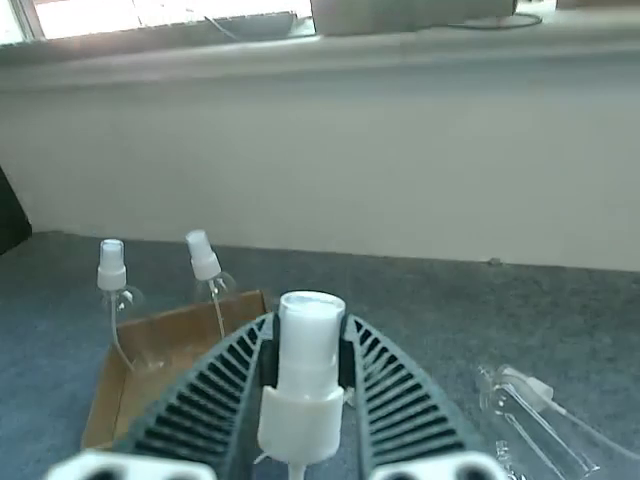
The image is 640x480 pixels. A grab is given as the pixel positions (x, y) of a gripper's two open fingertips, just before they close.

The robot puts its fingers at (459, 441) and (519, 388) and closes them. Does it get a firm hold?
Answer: No

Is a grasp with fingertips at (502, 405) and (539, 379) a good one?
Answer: Yes

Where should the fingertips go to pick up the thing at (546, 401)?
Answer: [[493, 387], [560, 399]]

